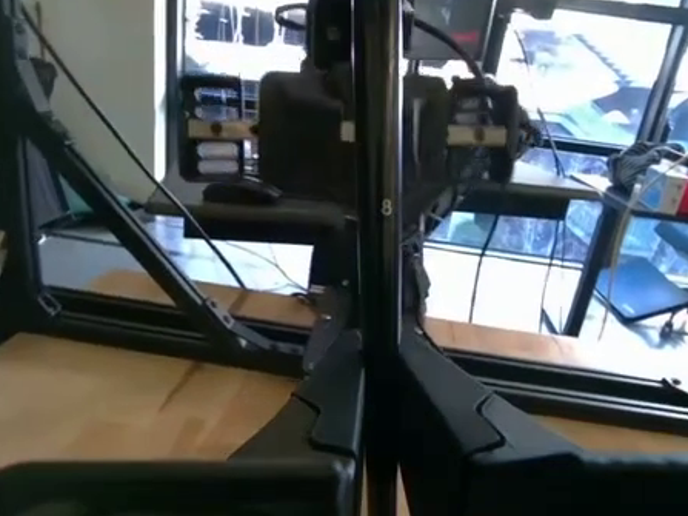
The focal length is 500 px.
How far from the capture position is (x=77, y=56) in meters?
3.10

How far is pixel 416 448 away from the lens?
3.03 inches

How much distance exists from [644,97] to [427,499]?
373.6 centimetres

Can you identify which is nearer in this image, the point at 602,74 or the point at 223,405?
the point at 223,405

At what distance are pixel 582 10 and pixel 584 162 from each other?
35.49 inches

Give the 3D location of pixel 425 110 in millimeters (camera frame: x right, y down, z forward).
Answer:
(41, -74, 251)

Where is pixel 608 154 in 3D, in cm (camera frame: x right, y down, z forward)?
(170.7, -66.6, 323.7)

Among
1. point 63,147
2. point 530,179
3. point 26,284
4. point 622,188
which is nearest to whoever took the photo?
point 63,147

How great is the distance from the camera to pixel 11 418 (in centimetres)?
38.6

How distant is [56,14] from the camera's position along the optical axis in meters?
3.03

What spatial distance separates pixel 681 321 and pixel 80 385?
330.7 centimetres

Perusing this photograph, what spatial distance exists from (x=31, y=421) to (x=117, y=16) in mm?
3280

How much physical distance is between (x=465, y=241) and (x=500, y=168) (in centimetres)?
332.2

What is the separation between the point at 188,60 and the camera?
3.31 m

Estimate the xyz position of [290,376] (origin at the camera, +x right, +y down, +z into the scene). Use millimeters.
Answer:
(-53, 117, 491)

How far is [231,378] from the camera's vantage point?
478mm

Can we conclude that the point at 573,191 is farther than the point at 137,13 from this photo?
No

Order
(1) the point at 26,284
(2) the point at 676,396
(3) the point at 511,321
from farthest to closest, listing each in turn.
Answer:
(3) the point at 511,321, (2) the point at 676,396, (1) the point at 26,284

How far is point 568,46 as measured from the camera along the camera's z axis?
10.068ft

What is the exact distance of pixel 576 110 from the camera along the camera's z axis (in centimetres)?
318.0

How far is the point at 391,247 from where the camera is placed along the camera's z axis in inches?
3.35

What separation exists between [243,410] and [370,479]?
0.37 meters

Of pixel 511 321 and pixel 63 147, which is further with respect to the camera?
pixel 511 321
